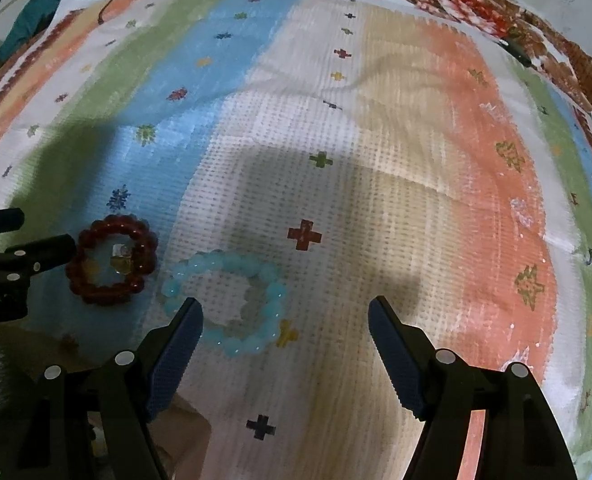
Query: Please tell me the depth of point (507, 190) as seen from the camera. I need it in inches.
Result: about 7.7 inches
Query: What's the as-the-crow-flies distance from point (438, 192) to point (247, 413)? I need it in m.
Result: about 0.194 meters
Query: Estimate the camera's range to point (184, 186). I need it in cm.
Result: about 17.7 centimeters
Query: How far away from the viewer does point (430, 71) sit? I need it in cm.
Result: about 25.0 centimeters
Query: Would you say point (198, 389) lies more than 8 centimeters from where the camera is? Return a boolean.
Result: true
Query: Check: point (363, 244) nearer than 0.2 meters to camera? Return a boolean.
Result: true
